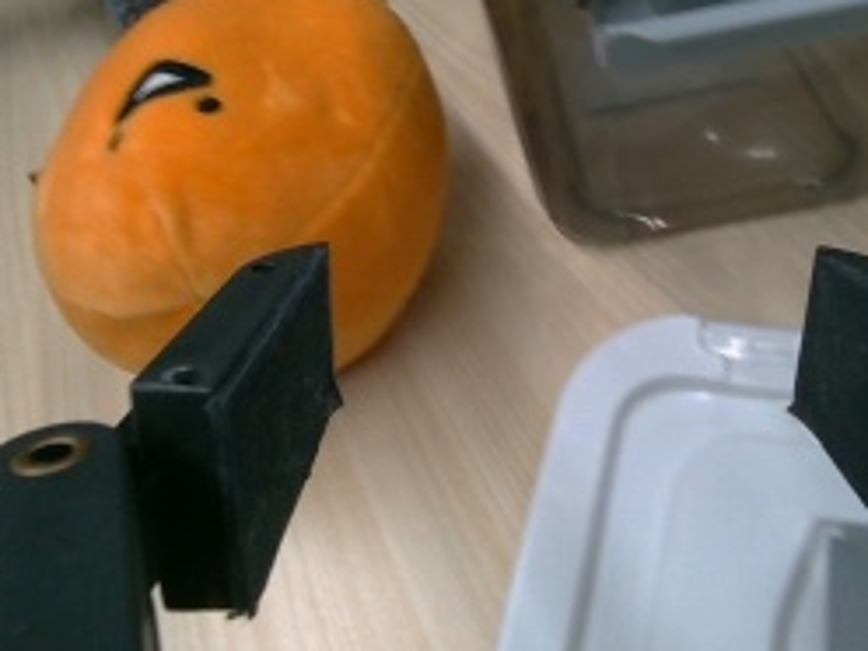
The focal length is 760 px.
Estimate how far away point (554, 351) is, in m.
0.240
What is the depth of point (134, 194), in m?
0.178
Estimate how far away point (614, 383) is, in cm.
21.5
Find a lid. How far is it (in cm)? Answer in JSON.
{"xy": [708, 551], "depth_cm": 17.8}
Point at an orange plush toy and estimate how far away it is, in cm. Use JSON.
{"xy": [253, 141], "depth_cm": 18.4}
